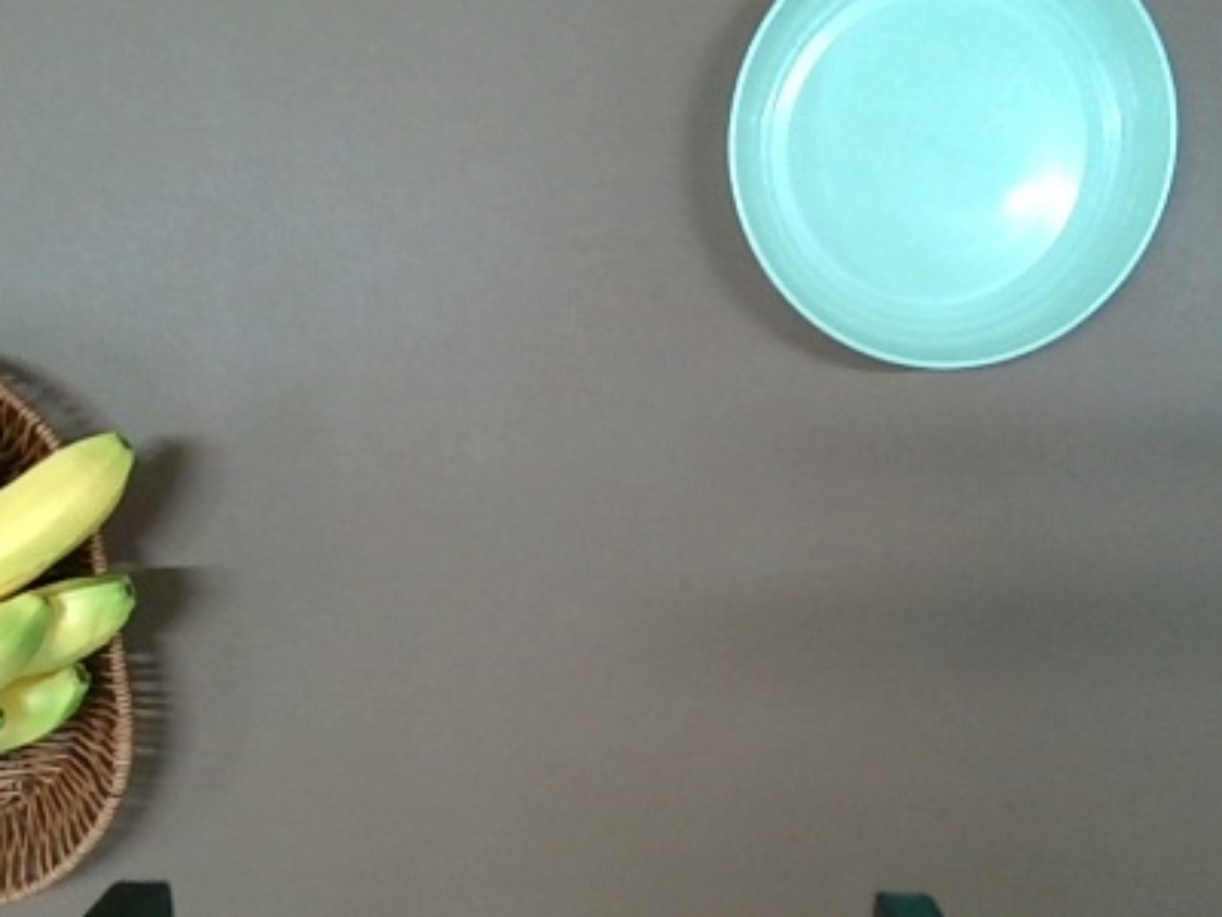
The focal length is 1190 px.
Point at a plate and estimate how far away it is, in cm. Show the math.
Pixel: (951, 139)
Edges: (728, 136), (1177, 136)
Span in pixels = 1177 - 728 = 449 px
Real span ≈ 19.8 cm
Distance from the camera = focal length × real span / span in pixels = 1190 × 19.8 / 449 = 52.5 cm
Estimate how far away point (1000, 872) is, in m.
0.597
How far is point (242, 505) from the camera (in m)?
0.575
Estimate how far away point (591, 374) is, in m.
0.563
